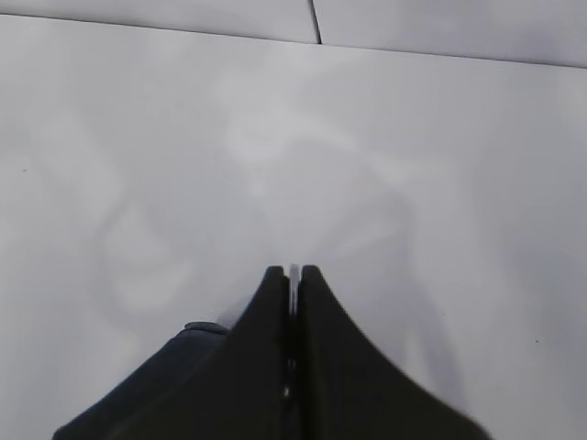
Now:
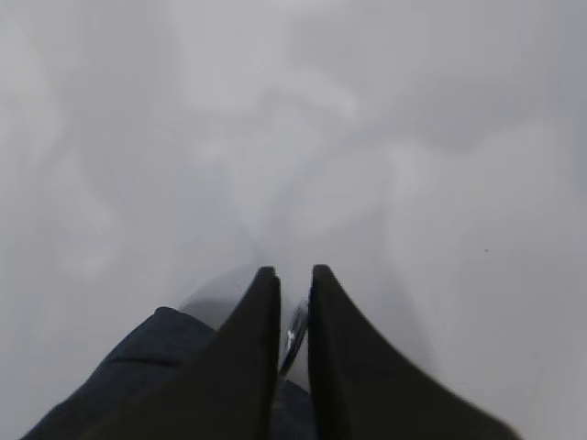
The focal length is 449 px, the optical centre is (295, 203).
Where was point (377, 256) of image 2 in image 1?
[364, 306]
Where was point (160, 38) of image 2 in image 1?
[191, 127]
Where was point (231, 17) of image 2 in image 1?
[251, 116]
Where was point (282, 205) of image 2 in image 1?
[287, 264]
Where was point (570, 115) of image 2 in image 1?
[505, 206]
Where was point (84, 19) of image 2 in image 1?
[126, 107]
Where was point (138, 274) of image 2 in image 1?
[157, 319]
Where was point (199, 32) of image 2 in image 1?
[224, 125]
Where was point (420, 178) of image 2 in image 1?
[397, 246]
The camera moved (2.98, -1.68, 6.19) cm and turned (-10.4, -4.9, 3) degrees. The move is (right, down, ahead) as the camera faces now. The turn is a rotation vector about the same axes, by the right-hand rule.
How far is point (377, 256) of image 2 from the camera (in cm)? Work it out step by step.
Match in image 1: (364, 306)
Lens distortion: small
With the camera's turn undone = (364, 306) rotated by (10.4, 4.9, -3) degrees = (405, 219)
Shift in y = 219 - 256 = -37 px
Pixels from centre = 219 - 203 = 16 px
Depth = (focal length * move down - pixels from centre * move ahead) / shift = (449 * (-1.68) - 16 * 6.19) / (-37) = (-754.32 - 99.04) / (-37) = -853.36 / (-37) = 23.1 cm
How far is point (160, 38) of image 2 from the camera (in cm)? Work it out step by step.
Match in image 1: (191, 127)
Lens distortion: small
With the camera's turn undone = (191, 127) rotated by (10.4, 4.9, -3) degrees = (221, 46)
Shift in x = 221 - 160 = 61 px
Pixels from centre = 221 - 295 = -74 px
Depth = (focal length * move right - pixels from centre * move ahead) / shift = (449 * 2.98 - (-74) * 6.19) / 61 = (1338.02 - (-458.06)) / 61 = 1796.08 / 61 = 29.4 cm
